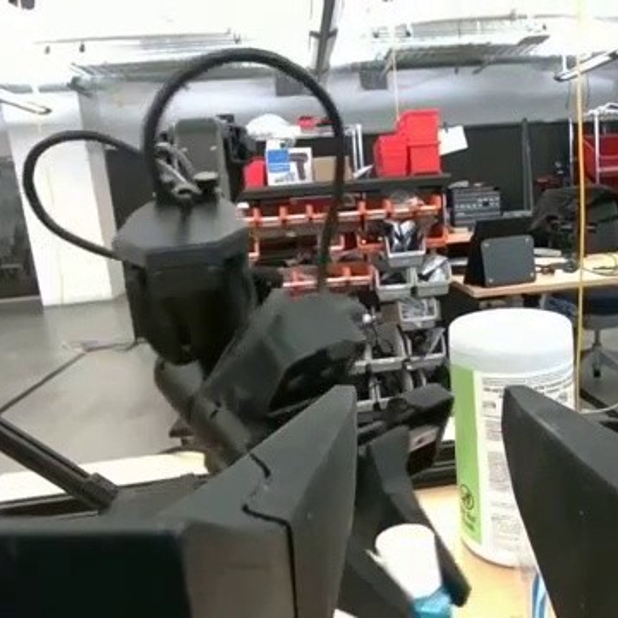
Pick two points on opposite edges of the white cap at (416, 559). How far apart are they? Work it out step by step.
Actual size ≈ 2.2 cm
Opposite edges: (384, 565), (436, 557)
Size in the image = √((436 - 384)² + (565 - 557)²) = 53 px
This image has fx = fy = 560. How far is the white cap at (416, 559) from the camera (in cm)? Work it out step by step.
Distance = focal length · actual size / size in the image = 560 · 2.2 / 53 = 23.2 cm
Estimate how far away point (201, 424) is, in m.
0.275
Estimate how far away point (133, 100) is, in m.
5.337
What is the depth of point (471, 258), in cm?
219.4
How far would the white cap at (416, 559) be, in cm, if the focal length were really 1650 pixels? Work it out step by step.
Distance = focal length · actual size / size in the image = 1650 · 2.2 / 53 = 68.5 cm
